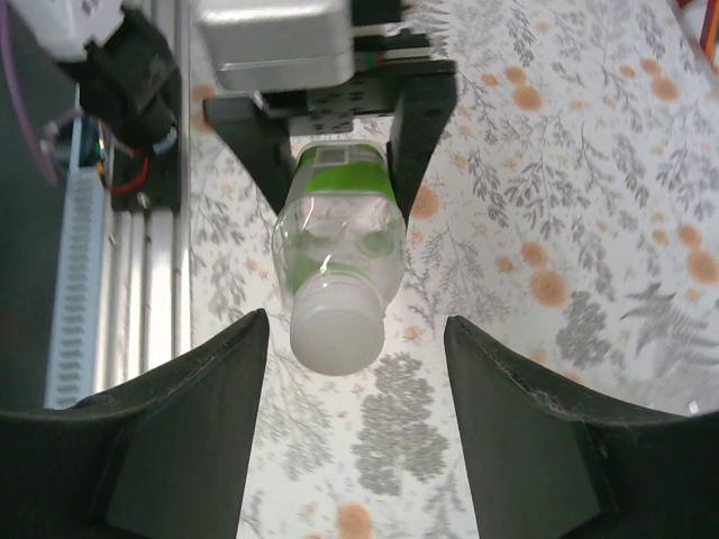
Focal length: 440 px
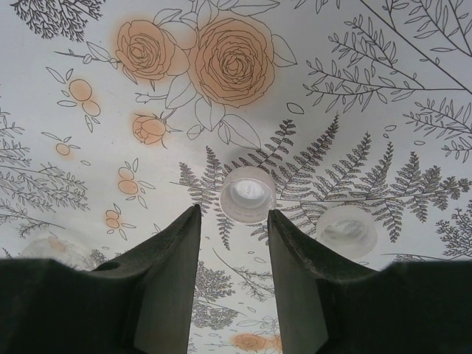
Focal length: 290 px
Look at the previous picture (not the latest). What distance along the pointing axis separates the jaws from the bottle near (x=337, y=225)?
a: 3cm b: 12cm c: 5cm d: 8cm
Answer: c
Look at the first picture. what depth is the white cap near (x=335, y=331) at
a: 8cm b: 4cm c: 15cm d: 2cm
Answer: c
